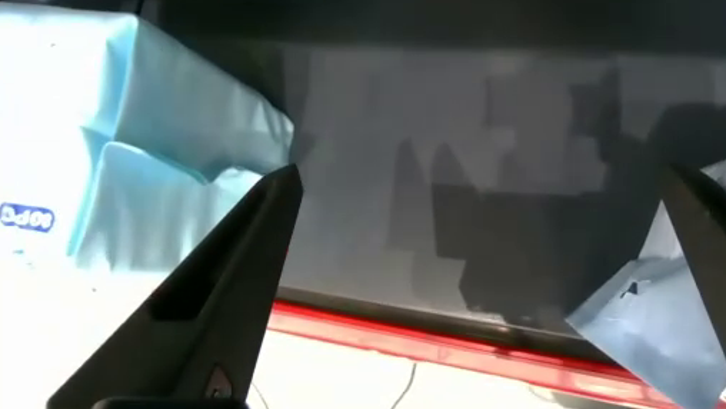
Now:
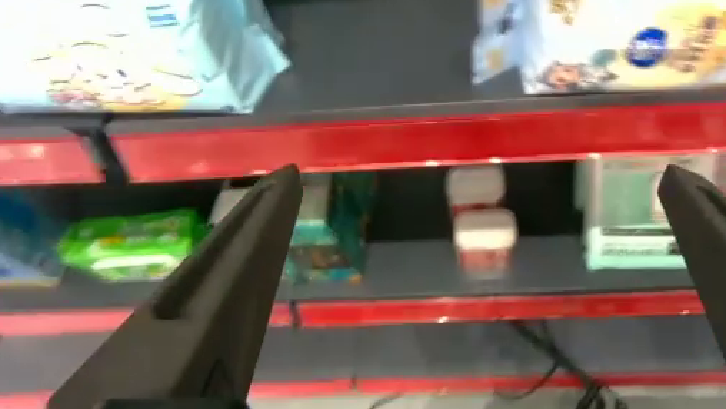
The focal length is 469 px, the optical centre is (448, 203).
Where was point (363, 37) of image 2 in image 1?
[413, 152]
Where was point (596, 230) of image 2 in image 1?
hidden
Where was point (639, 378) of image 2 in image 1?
out of view
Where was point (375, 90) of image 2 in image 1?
[419, 280]
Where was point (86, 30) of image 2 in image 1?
out of view
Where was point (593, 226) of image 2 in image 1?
hidden
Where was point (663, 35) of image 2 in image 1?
out of view
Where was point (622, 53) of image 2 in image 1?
out of view
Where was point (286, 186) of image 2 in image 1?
on the gripper
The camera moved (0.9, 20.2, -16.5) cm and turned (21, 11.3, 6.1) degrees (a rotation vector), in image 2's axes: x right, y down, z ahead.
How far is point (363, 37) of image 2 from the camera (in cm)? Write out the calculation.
In image 1: (413, 152)
Lens distortion: small
With the camera's turn undone = (413, 152) rotated by (-21, -11.3, -6.1) degrees = (318, 338)
Shift in y = 338 - 37 = 301 px
Pixels from centre = 338 - 203 = 135 px
Depth = (focal length * move down - pixels from centre * move ahead) / shift = (469 * 20.2 - 135 * (-16.5)) / 301 = (9473.8 - (-2227.5)) / 301 = 11701.3 / 301 = 38.9 cm
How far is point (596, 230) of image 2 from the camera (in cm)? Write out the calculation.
In image 1: hidden, so can't triangulate
Depth by eye: about 66.8 cm
